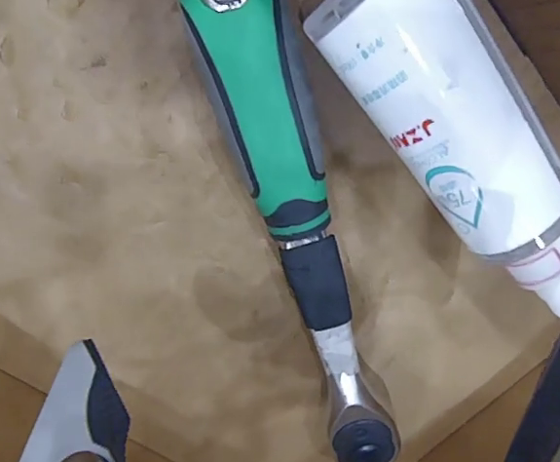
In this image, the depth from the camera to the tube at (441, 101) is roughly 13cm.
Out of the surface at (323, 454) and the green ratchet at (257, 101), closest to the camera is the green ratchet at (257, 101).
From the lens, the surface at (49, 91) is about 16cm away.
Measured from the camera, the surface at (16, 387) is 19cm away.
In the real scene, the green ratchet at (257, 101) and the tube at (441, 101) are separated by 5cm, point to point.
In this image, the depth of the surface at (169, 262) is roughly 18cm.
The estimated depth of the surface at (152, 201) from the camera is 17cm.
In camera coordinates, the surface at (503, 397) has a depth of 21cm.
